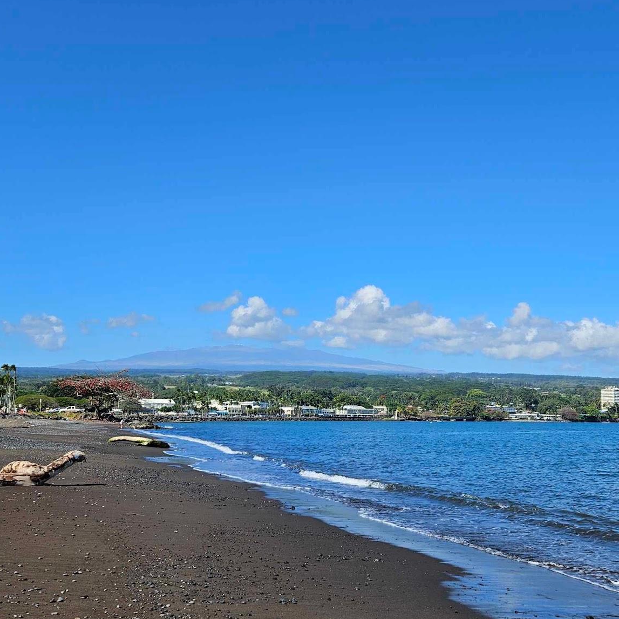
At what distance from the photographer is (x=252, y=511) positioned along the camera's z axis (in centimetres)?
2052

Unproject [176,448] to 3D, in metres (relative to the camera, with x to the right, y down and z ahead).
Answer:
(-11.64, 12.31, 60.19)

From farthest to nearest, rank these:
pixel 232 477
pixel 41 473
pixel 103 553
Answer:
pixel 232 477 → pixel 41 473 → pixel 103 553

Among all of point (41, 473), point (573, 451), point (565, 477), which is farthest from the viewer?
point (573, 451)

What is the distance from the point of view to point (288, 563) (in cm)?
1324

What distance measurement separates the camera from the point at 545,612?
10.5 m

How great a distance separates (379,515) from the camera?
21842 millimetres

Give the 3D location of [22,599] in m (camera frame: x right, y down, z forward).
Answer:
(-3.88, 3.94, 9.28)

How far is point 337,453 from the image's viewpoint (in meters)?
60.8

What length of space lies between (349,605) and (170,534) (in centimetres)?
642

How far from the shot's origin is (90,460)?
36.6 metres

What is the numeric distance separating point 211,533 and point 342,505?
28.4ft

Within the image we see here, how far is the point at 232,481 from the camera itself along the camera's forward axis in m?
30.7

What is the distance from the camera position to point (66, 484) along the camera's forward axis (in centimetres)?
2408

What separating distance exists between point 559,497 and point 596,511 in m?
4.39

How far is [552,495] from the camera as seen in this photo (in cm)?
2978

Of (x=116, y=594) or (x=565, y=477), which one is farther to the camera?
(x=565, y=477)

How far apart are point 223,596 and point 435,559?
236 inches

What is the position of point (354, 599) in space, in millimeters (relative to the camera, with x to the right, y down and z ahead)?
(723, 4714, 10833)

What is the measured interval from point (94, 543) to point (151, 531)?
7.75ft

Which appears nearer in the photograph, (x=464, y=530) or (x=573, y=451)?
(x=464, y=530)

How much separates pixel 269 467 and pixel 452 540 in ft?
83.1

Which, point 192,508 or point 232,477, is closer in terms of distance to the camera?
point 192,508
